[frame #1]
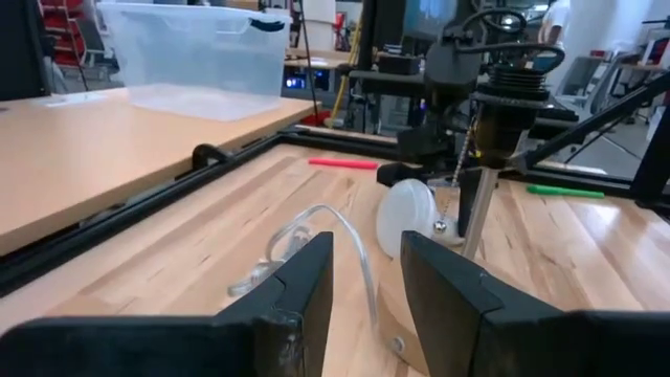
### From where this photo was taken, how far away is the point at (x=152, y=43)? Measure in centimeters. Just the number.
83.1

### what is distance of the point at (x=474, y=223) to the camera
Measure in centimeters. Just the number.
28.4

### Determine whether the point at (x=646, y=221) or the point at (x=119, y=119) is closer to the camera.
point at (x=646, y=221)

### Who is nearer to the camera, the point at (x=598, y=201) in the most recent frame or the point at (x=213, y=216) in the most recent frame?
point at (x=213, y=216) in the most recent frame

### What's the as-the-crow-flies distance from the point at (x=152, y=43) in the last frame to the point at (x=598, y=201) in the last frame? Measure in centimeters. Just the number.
102.2

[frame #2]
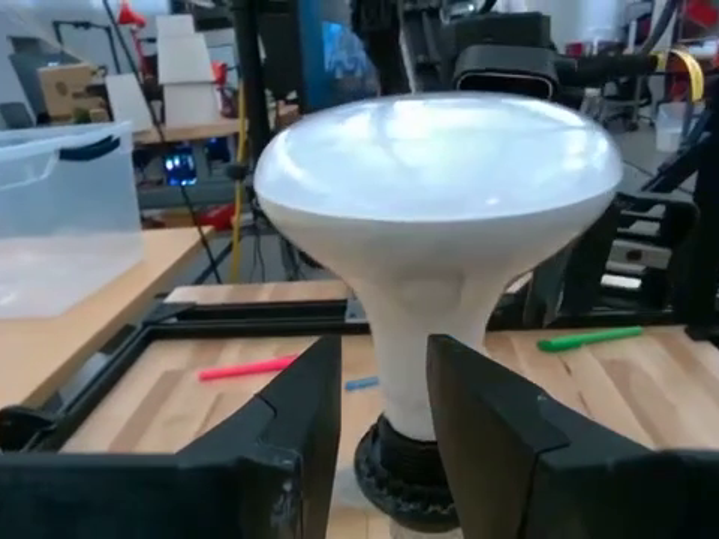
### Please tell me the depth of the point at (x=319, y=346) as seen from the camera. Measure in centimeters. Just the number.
9.6

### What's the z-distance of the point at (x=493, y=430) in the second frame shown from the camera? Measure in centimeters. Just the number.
7.0

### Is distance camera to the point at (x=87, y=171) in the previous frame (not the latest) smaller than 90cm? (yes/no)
Yes

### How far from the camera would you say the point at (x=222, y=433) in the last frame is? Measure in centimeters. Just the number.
6.2

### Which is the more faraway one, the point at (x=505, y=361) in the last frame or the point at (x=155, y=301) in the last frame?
point at (x=155, y=301) in the last frame

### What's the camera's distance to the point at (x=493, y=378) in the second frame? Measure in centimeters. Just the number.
8.2

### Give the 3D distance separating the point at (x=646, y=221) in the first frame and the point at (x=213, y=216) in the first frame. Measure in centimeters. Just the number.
65.2

